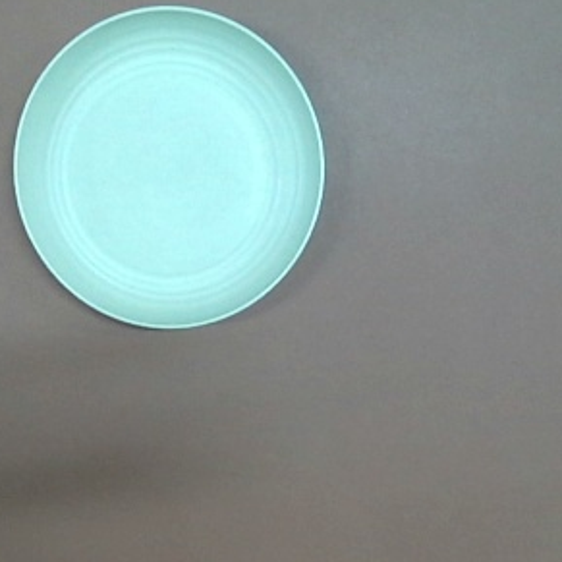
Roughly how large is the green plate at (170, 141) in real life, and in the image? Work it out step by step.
Actual size ≈ 22.6 cm
Edge pixels: (58, 278), (279, 57)
Size in pixels = sqrt((279 - 58)^2 + (278 - 57)^2) = 313 px
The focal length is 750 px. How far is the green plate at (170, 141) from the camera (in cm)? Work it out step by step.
Distance = focal length * actual size / size in pixels = 750 * 22.6 / 313 = 54.2 cm
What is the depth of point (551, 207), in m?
0.567
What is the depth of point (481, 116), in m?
0.552
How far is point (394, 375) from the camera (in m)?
0.598
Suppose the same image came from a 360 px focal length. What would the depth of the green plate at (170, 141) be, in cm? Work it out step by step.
Distance = focal length * actual size / size in pixels = 360 * 22.6 / 313 = 26.0 cm
